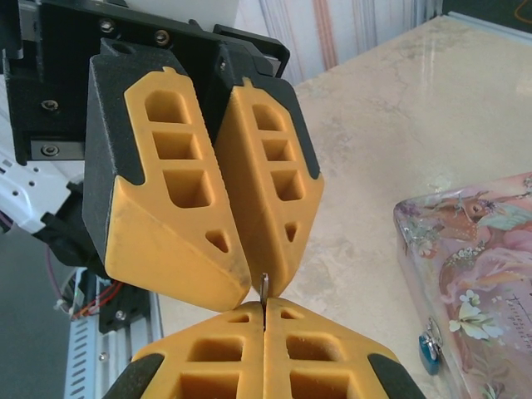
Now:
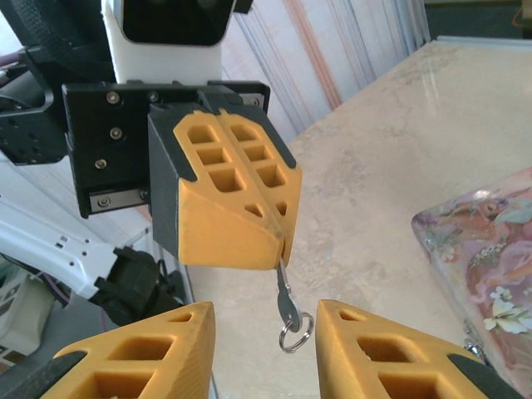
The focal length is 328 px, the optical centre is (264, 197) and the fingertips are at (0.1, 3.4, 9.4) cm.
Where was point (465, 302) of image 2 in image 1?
[434, 300]
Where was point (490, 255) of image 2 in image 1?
[466, 257]
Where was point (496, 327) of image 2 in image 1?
[460, 330]
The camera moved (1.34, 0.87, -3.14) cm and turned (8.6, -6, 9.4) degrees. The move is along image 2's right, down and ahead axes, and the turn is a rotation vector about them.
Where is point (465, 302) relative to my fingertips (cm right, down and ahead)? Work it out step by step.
Same point in image 1: (434, 300)
Lens distortion: small
With the camera's turn undone = (434, 300) rotated by (-8.6, 6, -9.4) degrees = (513, 329)
Parallax in x = 513 - 465 = 48 px
Pixels from centre = 513 - 264 = 249 px
Depth = (focal length * move right - pixels from centre * move ahead) / parallax = (328 * 1.34 - 249 * (-3.14)) / 48 = (439.52 - (-781.86)) / 48 = 1221.38 / 48 = 25.4 cm
Right of the camera ~ 15.8 cm
Down from the camera ~ 8.2 cm
Offset = (right, down, depth) - fingertips = (15.8, 8.2, 25.4) - (0.1, 3.4, 9.4) = (15.7, 4.8, 16.0) cm
Would the fingertips close on that exact spot? no
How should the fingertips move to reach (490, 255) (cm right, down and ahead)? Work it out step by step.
Same point in image 1: (466, 257)
Lens distortion: small
With the camera's turn undone = (466, 257) rotated by (-8.6, 6, -9.4) degrees = (537, 275)
Parallax in x = 537 - 490 = 47 px
Pixels from centre = 537 - 264 = 273 px
Depth = (focal length * move right - pixels from centre * move ahead) / parallax = (328 * 1.34 - 273 * (-3.14)) / 47 = (439.52 - (-857.22)) / 47 = 1296.74 / 47 = 27.6 cm
Right of the camera ~ 19.2 cm
Down from the camera ~ 5.0 cm
Offset = (right, down, depth) - fingertips = (19.2, 5.0, 27.6) - (0.1, 3.4, 9.4) = (19.1, 1.6, 18.2) cm
Would the fingertips close on that exact spot? no
